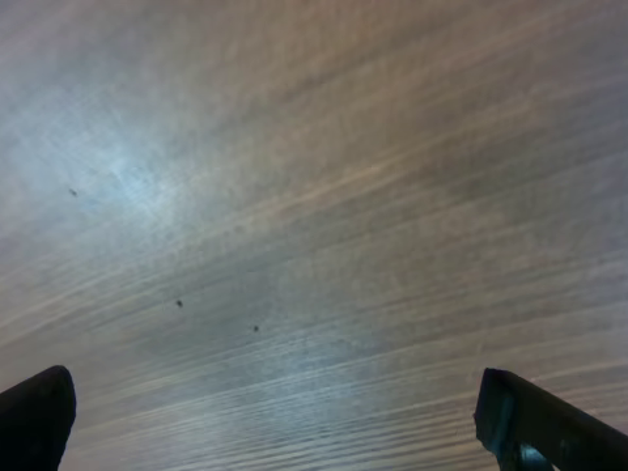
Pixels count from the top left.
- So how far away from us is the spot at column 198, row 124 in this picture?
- The spot at column 198, row 124 sits about 7.7 inches away.
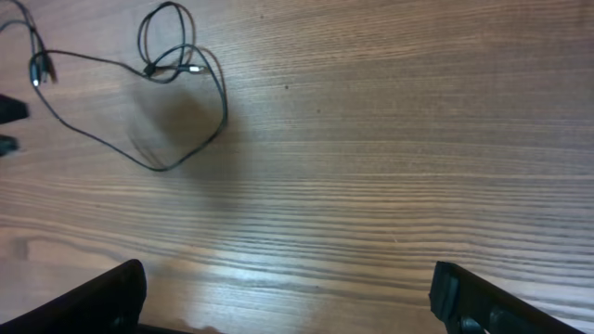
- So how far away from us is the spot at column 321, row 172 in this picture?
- The spot at column 321, row 172 sits about 13.4 inches away.
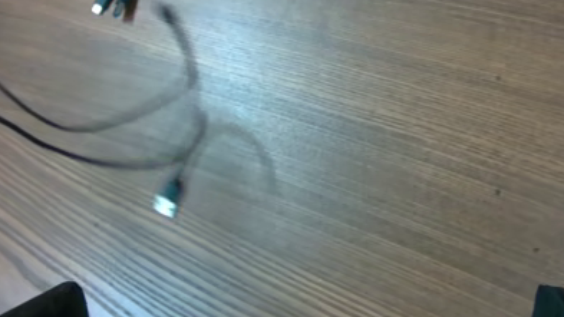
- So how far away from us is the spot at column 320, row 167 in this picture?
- The spot at column 320, row 167 sits about 14.6 inches away.
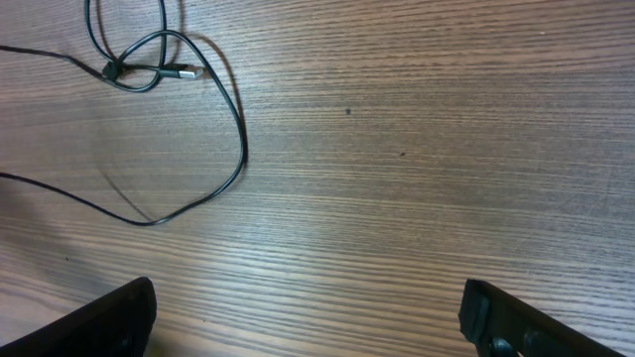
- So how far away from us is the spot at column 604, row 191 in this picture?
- The spot at column 604, row 191 sits about 7.4 inches away.
